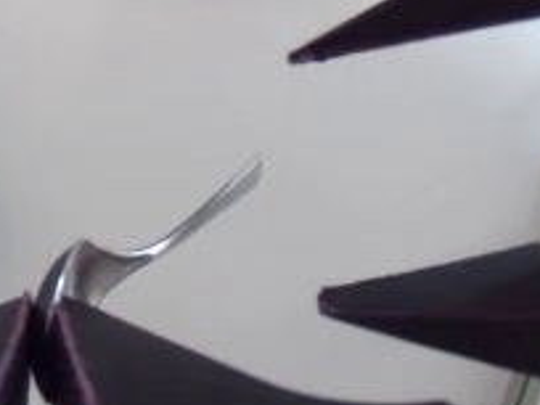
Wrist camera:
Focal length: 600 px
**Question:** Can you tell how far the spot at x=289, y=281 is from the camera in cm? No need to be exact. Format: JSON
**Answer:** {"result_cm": 34}

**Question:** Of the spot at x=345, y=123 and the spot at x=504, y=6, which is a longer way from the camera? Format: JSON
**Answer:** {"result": "spot at x=345, y=123"}

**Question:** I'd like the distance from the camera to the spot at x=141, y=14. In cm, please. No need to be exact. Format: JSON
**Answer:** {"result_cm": 37}

